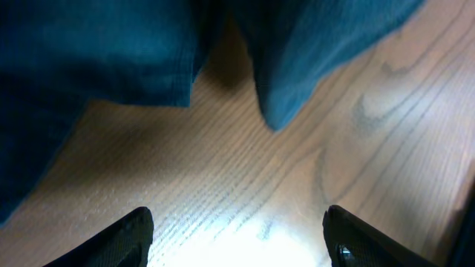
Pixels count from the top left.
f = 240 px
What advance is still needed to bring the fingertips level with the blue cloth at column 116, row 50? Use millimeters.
That'd be 99 mm.
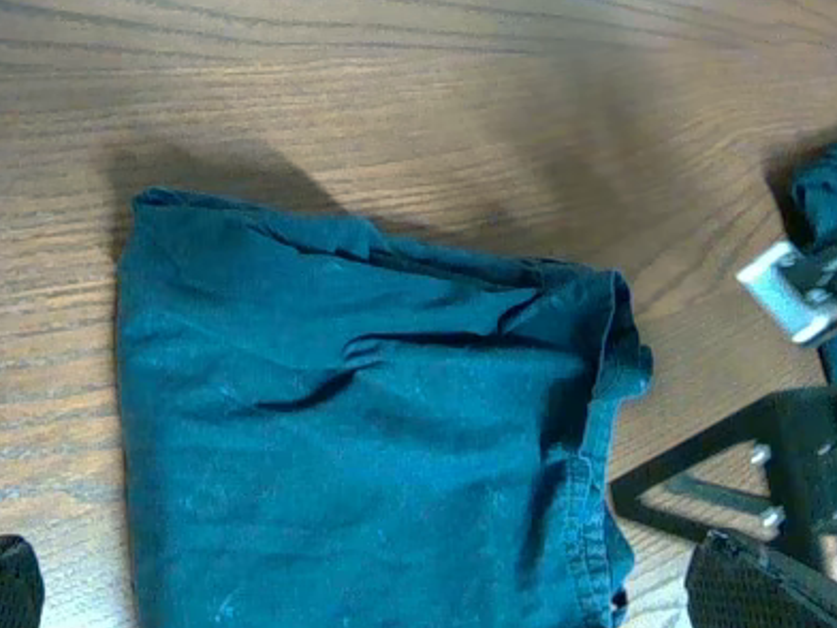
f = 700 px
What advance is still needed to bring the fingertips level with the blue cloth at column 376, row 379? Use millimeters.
That'd be 210 mm.
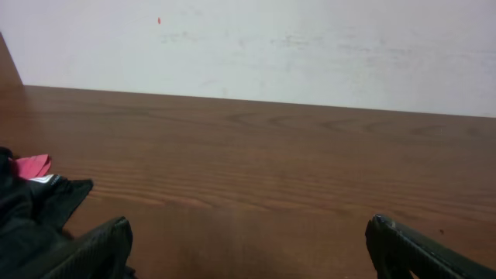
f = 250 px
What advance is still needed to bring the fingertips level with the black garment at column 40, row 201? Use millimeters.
That'd be 162 mm.
